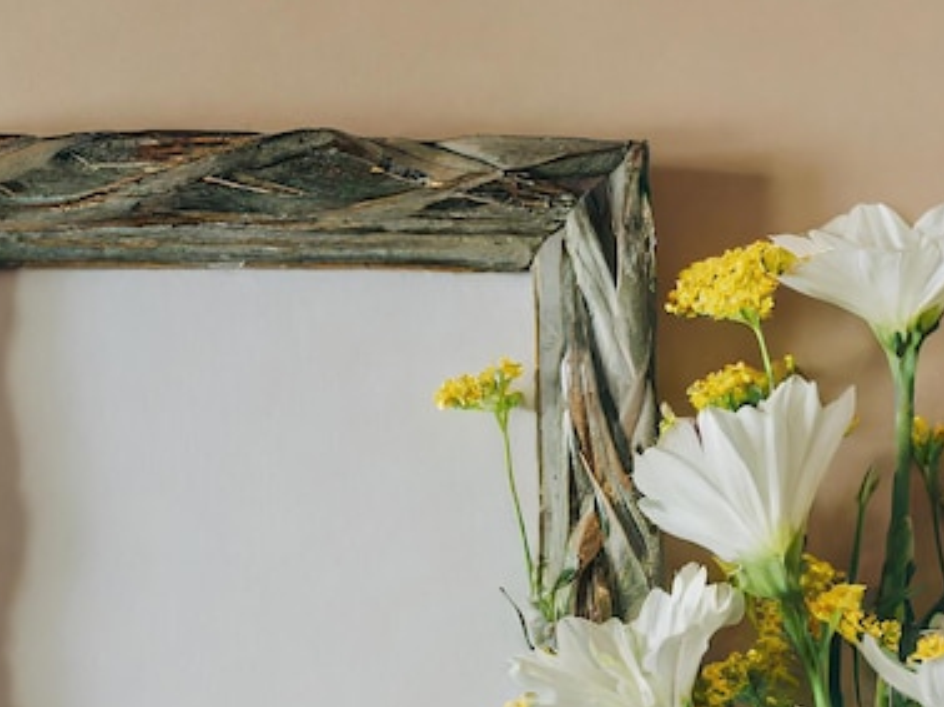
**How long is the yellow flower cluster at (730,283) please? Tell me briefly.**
27 mm.

